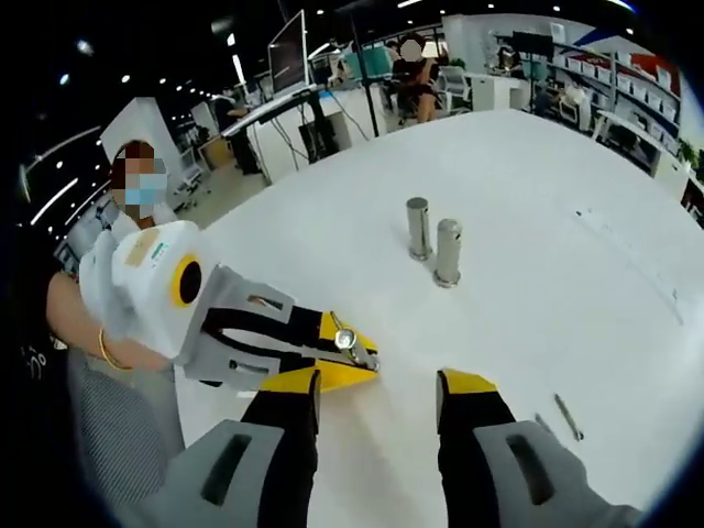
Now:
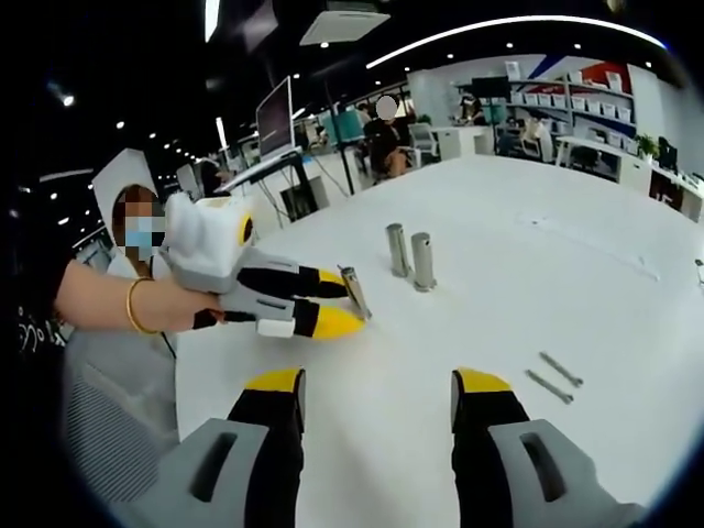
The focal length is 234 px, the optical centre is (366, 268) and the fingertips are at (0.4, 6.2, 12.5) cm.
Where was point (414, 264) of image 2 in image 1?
[437, 250]
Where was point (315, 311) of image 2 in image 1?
[317, 317]
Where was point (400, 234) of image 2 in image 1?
[424, 213]
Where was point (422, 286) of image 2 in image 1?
[444, 281]
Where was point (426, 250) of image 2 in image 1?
[454, 243]
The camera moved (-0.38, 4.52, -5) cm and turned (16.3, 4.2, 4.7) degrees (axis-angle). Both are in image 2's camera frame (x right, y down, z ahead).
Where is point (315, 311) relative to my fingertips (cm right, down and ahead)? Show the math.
In image 1: (317, 317)
Lens distortion: small
Without the rotation = (317, 317) rotated by (-16.3, -4.2, -4.7) degrees = (300, 400)
Shift in y = 400 - 311 = 89 px
Pixels from centre = 400 - 268 = 132 px
Depth = (focal length · move down - pixels from centre · move ahead) / shift = (234 · 4.52 - 132 · (-5)) / 89 = (1057.68 - (-660)) / 89 = 1717.68 / 89 = 19.3 cm
Right of the camera ≈ -4.4 cm
Down from the camera ≈ 3.7 cm
Offset = (right, down, depth) - fingertips = (-4.4, 3.7, 19.3) - (0.4, 6.2, 12.5) = (-4.8, -2.5, 6.8) cm
Is that point where the fingertips would close? no
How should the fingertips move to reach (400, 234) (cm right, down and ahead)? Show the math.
In image 1: (424, 213)
Lens distortion: small
Without the rotation = (424, 213) rotated by (-16.3, -4.2, -4.7) degrees = (403, 277)
Shift in y = 277 - 234 = 43 px
Pixels from centre = 277 - 268 = 9 px
Depth = (focal length · move down - pixels from centre · move ahead) / shift = (234 · 4.52 - 9 · (-5)) / 43 = (1057.68 - (-45)) / 43 = 1102.68 / 43 = 25.6 cm
Right of the camera = (x - centre x) · depth / focal length = (400 - 366) · 25.6 / 234 = 3.7 cm
Down from the camera = (y - centre y) · depth / focal length = (234 - 268) · 25.6 / 234 = -3.7 cm
Offset = (right, down, depth) - fingertips = (3.7, -3.7, 25.6) - (0.4, 6.2, 12.5) = (3.3, -9.9, 13.1) cm
Is that point where the fingertips would close? no
